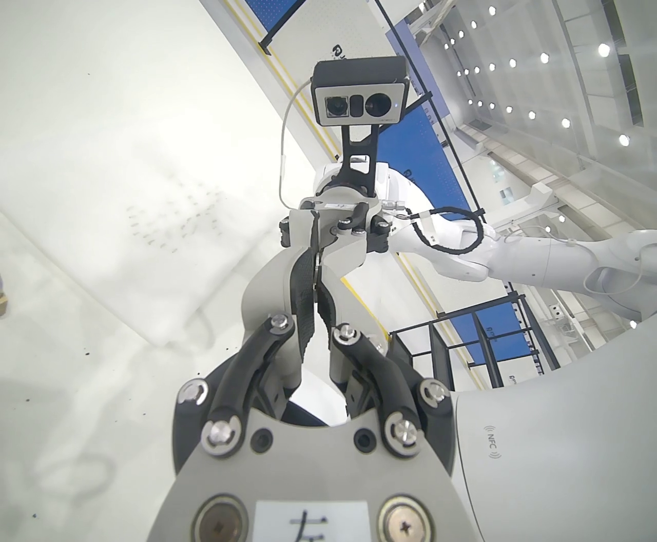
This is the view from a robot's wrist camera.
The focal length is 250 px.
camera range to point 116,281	0.21 m
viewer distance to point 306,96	2.82 m
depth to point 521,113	5.46 m
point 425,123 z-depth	2.58 m
